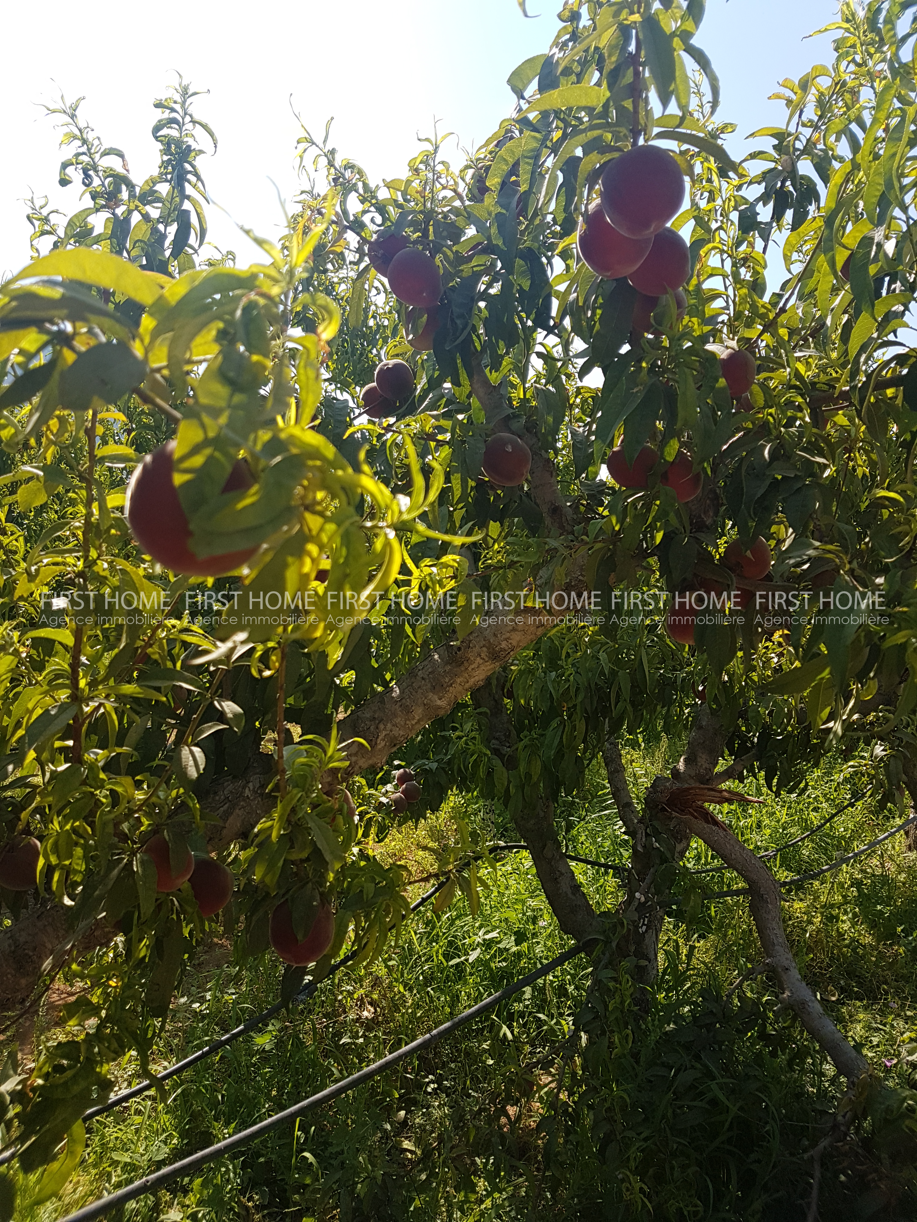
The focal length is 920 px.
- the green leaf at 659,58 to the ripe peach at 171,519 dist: 24 in
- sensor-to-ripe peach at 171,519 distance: 22 in
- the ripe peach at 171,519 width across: 3 in
